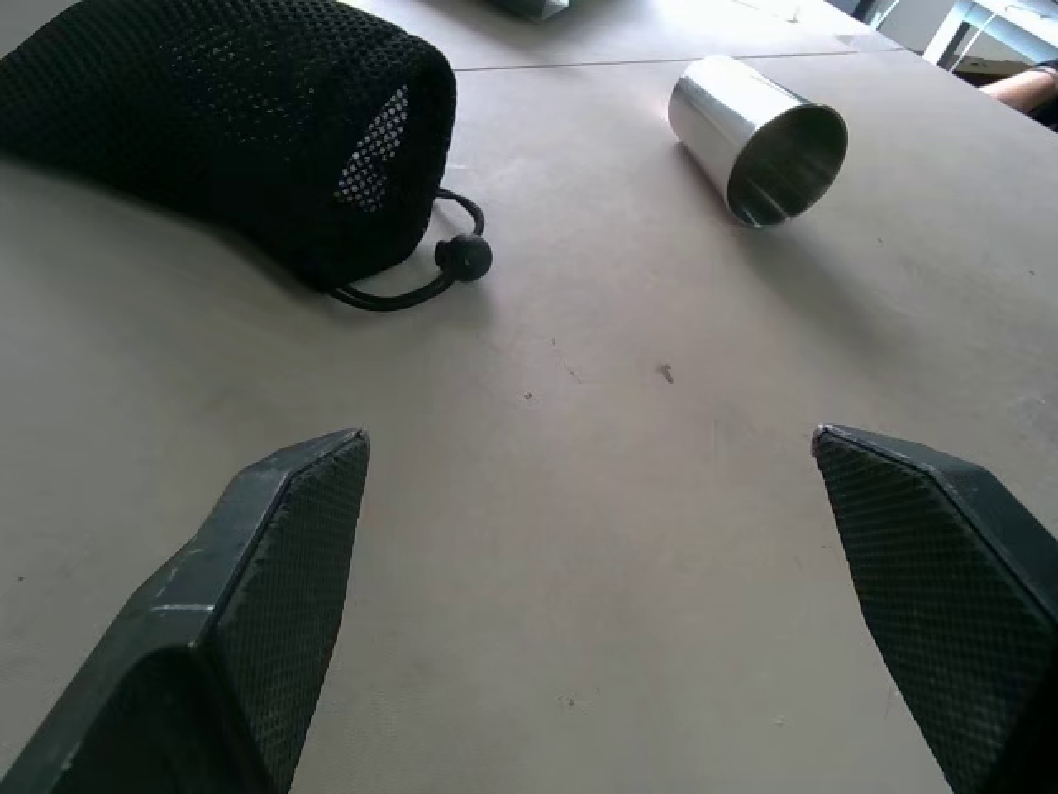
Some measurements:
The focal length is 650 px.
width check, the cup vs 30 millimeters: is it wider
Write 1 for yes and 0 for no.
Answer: 1
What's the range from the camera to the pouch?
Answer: The pouch is at a depth of 182 millimeters.
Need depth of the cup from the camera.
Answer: The camera depth at the cup is 272 millimeters.
